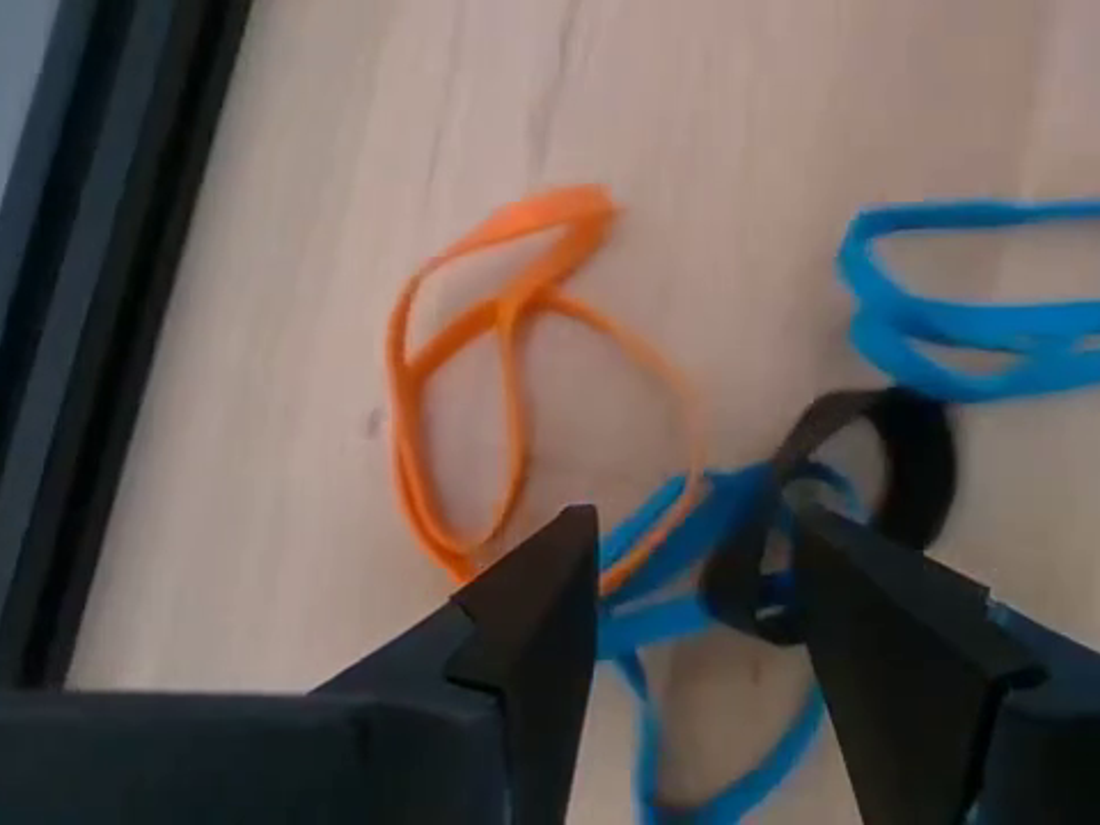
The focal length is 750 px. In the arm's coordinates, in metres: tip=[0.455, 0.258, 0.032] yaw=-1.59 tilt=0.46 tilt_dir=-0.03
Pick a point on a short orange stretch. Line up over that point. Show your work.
Short orange stretch: at (576, 209)
Going straight down, the gripper lands at: (693, 541)
Gap right in the image ≈ -0.020 m
Gap up in the image ≈ 0.060 m
Image right, in the arm's axes = (cos(yaw), sin(yaw)) = (cos(-1.59), sin(-1.59)) = (-0.019, -1.000)
Image up, in the arm's axes = (-sin(yaw), cos(yaw)) = (1.000, -0.019)
Move = gap right × image right + gap up × image up = -0.020 × (-0.019, -1.000) + 0.060 × (1.000, -0.019) = (0.060, 0.019) m
Target = tip + move = (0.455, 0.258) + (0.060, 0.019) = (0.515, 0.277) m
Distance to move = √(0.060² + 0.019²) = 0.063 m
Lined up already (within 0.02 m)? 0.063 ≥ 0.02, so no
